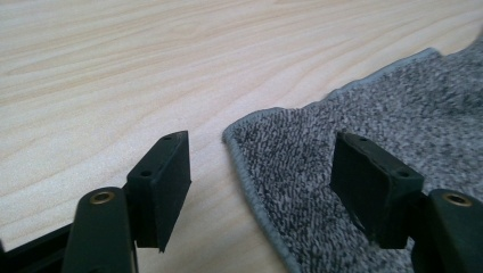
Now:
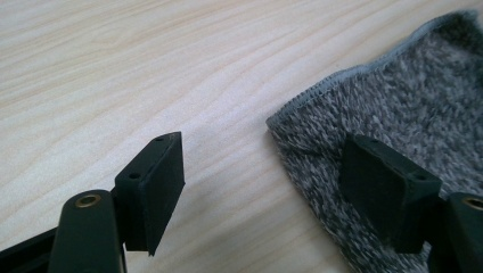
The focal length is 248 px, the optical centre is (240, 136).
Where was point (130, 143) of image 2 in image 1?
[214, 123]
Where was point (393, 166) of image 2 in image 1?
on the gripper
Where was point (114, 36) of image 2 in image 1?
[189, 29]
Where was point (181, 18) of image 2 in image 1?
[249, 19]
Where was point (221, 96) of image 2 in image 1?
[293, 88]
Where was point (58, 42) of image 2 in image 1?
[137, 29]
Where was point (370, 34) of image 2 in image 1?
[414, 49]
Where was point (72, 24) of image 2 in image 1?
[149, 15]
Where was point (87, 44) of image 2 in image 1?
[164, 33]
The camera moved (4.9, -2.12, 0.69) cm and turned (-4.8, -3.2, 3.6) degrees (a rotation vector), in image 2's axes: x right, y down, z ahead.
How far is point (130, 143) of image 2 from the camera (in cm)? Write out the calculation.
Same point in image 1: (214, 123)
Lens distortion: small
Without the rotation = (214, 123) rotated by (4.8, 3.2, -3.6) degrees = (226, 103)
Disparity in x = 226 - 130 = 96 px
Pixels from centre = 226 - 240 = -14 px
Depth = (focal length * move right - pixels from centre * move ahead) / disparity = (248 * 4.9 - (-14) * 0.69) / 96 = (1215.2 - (-9.66)) / 96 = 1224.86 / 96 = 12.8 cm
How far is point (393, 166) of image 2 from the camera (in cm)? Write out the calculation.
Same point in image 1: it moves with the camera, so can't triangulate
Estimated depth: about 7.0 cm
